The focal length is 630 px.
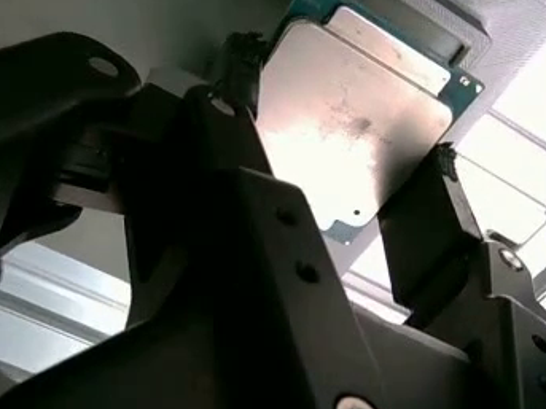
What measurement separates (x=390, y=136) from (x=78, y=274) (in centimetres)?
13.6

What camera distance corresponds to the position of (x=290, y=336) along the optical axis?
0.07 metres

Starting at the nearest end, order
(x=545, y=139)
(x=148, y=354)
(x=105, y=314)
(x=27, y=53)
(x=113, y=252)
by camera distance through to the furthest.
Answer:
(x=148, y=354), (x=27, y=53), (x=545, y=139), (x=113, y=252), (x=105, y=314)

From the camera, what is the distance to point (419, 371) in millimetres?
90

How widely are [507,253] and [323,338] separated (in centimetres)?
6.9

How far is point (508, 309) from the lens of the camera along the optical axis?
0.342ft

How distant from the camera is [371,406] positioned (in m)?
0.07

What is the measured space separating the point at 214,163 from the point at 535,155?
0.438 ft

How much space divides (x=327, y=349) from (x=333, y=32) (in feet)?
0.27

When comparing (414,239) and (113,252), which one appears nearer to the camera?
(414,239)

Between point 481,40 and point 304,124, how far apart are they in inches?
1.98

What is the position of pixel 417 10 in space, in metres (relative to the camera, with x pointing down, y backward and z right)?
(-0.047, -0.154, 0.035)

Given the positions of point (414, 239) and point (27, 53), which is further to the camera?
point (414, 239)

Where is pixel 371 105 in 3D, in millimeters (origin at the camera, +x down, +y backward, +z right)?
(-22, -144, 22)

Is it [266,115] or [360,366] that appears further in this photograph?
[266,115]

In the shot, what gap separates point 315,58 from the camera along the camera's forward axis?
13.8cm

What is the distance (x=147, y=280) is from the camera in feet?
0.34

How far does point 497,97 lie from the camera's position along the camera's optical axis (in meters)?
0.18

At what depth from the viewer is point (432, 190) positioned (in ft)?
0.48

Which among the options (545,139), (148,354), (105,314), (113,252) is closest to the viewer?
(148,354)

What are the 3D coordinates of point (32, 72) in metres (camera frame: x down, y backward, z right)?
(-0.020, -0.098, -0.037)

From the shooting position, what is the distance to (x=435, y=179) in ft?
0.48

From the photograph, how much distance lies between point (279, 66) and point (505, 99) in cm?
8.2
